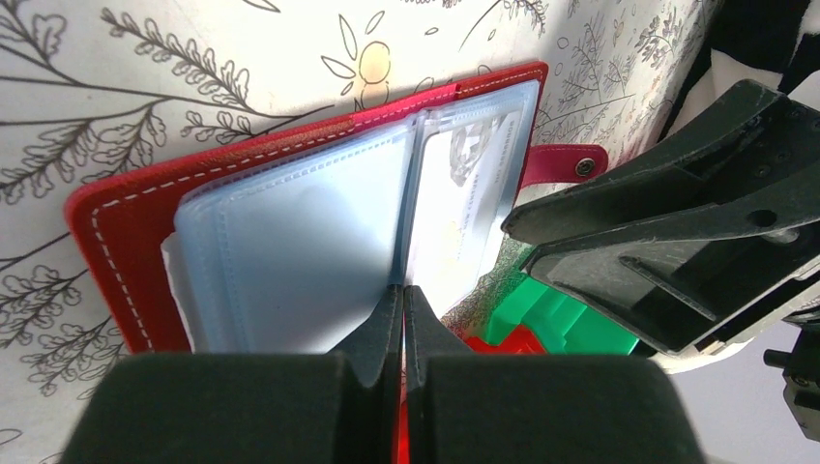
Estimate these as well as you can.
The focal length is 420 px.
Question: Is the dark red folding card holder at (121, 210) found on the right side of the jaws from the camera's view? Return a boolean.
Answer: false

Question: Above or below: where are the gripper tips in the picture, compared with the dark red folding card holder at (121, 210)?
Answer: below

